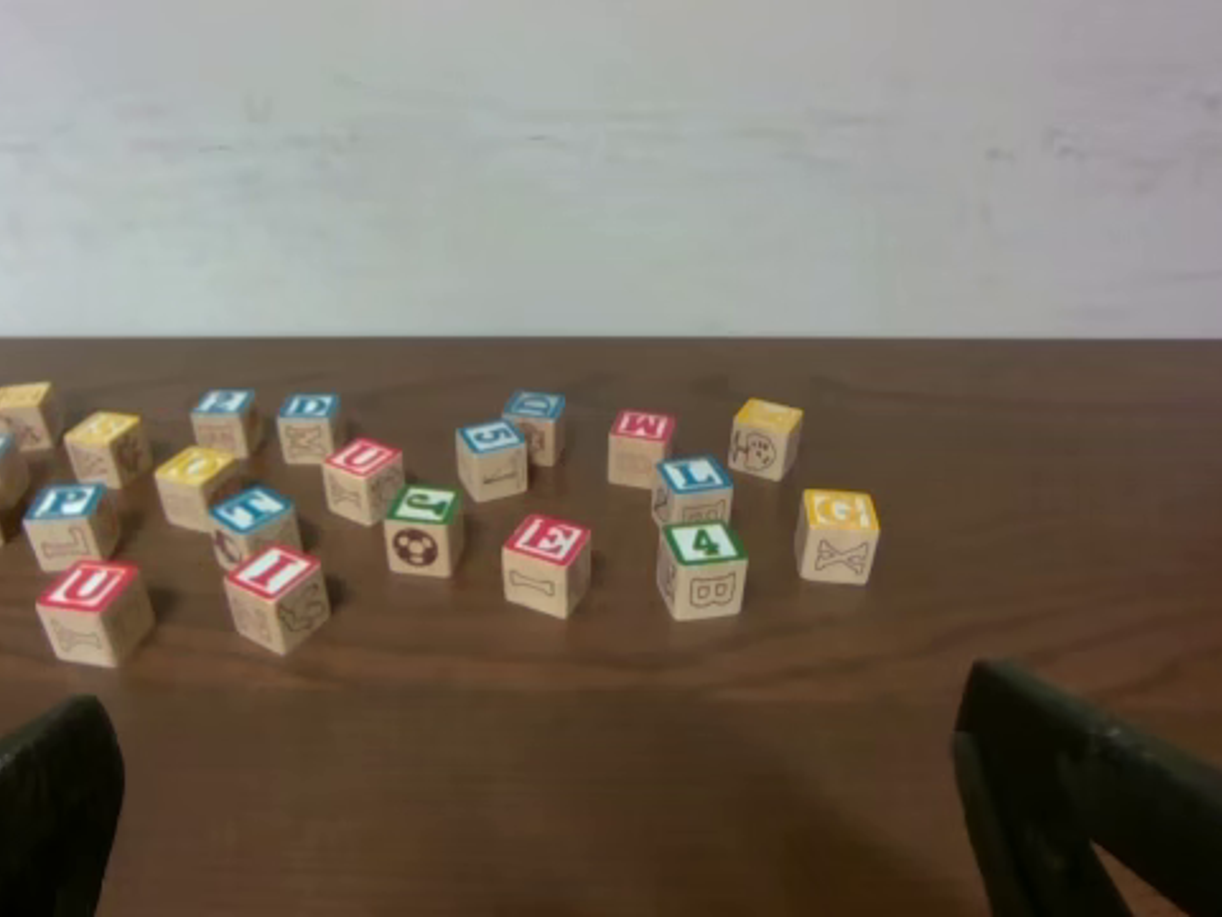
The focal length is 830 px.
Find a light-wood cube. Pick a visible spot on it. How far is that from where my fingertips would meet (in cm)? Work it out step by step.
Where the fingertips would meet: at (514, 758), depth ≈ 9.5 cm
Light-wood cube: at (98, 615), depth ≈ 32.4 cm
Forward = object depth - fingertip depth = 32.4 - 9.5 = 22.9 cm
Right of the fingertips ≈ -16.4 cm
Down from the fingertips ≈ 2.8 cm
Straight-line distance = sqrt(forward^2 + right^2 + down^2) = sqrt(22.9^2 + (-16.4)^2 + 2.8^2) = 28.3 cm
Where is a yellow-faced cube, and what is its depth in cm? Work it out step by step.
Pixel: (108, 447)
Opposite edges: (96, 413), (121, 488)
Size in the image = sqrt((121 - 96)^2 + (488 - 413)^2) = 79 px
Real size ≈ 4.5 cm
Distance = focal length * real size / size in the image = 830 * 4.5 / 79 = 47.3 cm
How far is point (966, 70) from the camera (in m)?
0.519
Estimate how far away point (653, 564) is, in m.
0.388
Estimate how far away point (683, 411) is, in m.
0.518
